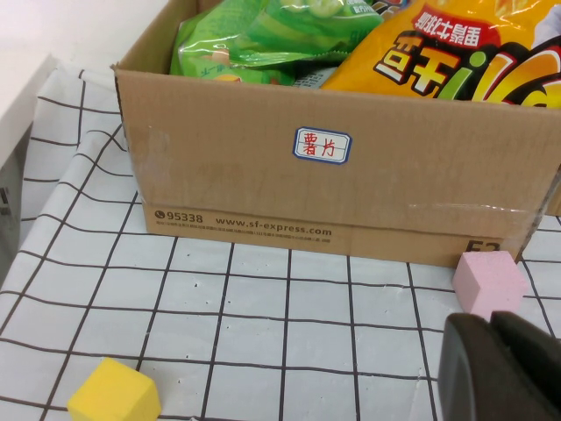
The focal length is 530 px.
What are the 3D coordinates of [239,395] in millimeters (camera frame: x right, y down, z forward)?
(-23, 107, 319)

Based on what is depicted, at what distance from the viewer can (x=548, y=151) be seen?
12.86 inches

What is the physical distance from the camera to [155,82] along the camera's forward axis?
32.8 centimetres

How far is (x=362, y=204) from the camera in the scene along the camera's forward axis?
37.4 centimetres

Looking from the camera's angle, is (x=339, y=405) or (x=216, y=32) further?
(x=216, y=32)

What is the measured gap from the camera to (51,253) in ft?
1.316

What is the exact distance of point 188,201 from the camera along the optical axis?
396 millimetres

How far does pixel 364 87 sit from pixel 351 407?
195 millimetres

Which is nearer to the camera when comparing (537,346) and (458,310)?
(537,346)

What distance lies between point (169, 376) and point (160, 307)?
5.6 cm

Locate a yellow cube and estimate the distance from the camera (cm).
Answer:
[114,395], 27.9 cm

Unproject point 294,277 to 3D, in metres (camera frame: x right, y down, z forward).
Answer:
(0.012, 0.045, 0.394)

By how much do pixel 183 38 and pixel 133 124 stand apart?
11.3 centimetres

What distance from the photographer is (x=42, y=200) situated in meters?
0.496

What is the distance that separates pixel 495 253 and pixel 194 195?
0.222 m

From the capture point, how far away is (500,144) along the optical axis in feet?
1.071

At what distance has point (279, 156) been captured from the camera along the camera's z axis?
1.162 feet

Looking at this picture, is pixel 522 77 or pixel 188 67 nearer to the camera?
pixel 522 77
